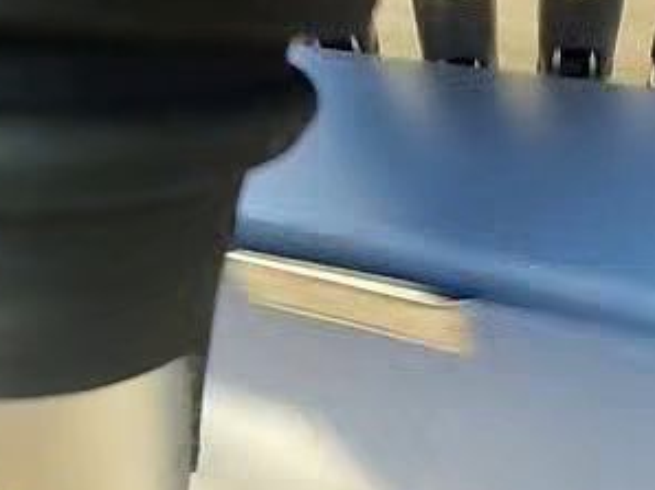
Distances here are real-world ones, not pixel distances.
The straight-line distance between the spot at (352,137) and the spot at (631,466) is 6.6 centimeters.
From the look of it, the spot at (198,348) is 7.5 centimeters from the camera.
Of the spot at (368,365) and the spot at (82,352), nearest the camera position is the spot at (82,352).
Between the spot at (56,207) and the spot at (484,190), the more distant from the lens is the spot at (484,190).
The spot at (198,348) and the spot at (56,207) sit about 2.5 centimeters from each other.
